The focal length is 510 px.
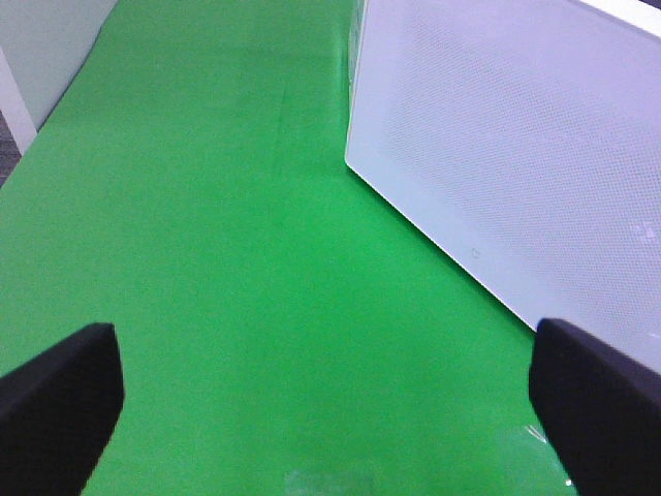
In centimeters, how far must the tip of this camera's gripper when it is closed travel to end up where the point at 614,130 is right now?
26.5

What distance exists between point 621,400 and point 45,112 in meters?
0.647

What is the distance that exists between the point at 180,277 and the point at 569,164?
32.0 cm

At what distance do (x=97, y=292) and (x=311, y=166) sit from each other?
9.71 inches

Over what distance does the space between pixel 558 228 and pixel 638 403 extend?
11.90 inches

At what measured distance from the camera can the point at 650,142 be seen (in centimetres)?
29.0

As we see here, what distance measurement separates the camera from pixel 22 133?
57.6 cm

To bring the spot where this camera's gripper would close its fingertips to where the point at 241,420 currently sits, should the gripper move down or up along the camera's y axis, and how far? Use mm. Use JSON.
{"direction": "down", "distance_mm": 107}

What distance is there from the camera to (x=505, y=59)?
0.345 m

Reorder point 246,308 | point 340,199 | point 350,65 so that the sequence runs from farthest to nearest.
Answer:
1. point 350,65
2. point 340,199
3. point 246,308

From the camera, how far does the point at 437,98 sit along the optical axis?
408 mm

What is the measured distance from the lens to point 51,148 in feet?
1.815

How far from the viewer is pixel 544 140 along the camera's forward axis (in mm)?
345

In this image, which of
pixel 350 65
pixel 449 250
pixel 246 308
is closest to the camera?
pixel 246 308

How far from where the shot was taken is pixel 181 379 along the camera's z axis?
1.260ft

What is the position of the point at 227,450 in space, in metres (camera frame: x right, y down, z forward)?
(-0.069, 0.154, 0.352)

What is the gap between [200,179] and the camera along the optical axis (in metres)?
0.533

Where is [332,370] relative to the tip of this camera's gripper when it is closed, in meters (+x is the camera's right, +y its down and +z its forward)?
(0.003, 0.080, 0.275)

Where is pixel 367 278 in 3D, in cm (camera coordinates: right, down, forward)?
(3.5, 4.8, 45.7)

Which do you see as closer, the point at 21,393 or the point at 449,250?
the point at 21,393

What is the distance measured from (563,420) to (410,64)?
35.4 cm

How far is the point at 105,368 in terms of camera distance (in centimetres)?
11.1

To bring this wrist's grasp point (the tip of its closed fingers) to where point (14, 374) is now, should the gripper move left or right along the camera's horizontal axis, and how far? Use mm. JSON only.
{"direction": "left", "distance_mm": 56}

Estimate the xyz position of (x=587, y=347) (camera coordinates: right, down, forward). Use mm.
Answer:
(51, 24, 101)

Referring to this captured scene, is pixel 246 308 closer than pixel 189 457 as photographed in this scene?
No

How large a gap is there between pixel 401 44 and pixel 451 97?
0.064 meters

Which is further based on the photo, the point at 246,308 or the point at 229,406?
the point at 246,308
